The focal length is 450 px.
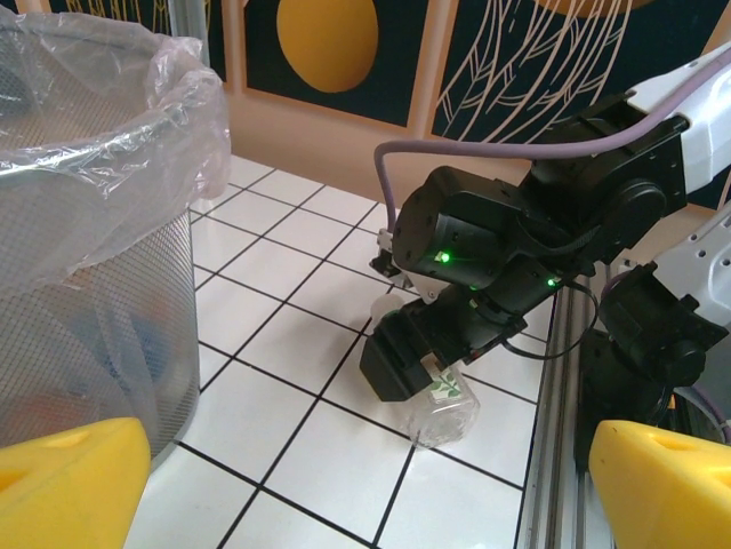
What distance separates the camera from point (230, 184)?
2.436ft

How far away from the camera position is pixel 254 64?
0.784 metres

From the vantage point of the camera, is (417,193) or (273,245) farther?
(273,245)

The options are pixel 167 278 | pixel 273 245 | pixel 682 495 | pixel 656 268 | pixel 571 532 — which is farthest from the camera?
pixel 273 245

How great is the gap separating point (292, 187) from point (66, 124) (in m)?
0.426

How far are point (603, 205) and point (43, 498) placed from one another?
0.278 m

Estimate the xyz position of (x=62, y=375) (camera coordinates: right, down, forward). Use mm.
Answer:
(-166, 54, 247)

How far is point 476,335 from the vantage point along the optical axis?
0.351m

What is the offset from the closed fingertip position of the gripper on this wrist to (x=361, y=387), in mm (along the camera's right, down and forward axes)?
(-3, 76, 359)

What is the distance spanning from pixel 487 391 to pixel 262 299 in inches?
10.77

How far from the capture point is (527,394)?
0.470 metres

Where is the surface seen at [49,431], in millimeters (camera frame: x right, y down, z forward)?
(-186, 91, 265)

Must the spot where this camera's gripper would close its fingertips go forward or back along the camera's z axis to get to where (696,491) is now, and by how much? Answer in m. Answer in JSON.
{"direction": "back", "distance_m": 0.027}

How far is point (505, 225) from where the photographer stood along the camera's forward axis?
27.7 centimetres

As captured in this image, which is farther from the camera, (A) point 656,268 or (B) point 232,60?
(B) point 232,60

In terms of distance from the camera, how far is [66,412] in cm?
26.3

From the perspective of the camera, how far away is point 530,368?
498mm

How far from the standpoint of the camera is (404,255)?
11.49 inches

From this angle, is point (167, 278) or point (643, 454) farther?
point (167, 278)

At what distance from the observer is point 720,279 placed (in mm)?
346

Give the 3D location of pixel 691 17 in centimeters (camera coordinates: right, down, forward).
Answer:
(38.9, -30.7, 53.1)

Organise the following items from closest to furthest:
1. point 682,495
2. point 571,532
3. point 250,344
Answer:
point 682,495 < point 571,532 < point 250,344

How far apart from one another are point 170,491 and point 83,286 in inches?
8.10

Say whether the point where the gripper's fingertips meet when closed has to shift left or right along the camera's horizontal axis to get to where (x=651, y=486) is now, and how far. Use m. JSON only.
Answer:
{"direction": "right", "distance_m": 0.048}

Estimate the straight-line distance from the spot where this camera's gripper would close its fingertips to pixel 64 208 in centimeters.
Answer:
16.4

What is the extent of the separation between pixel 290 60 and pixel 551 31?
408 millimetres

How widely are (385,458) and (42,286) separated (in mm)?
295
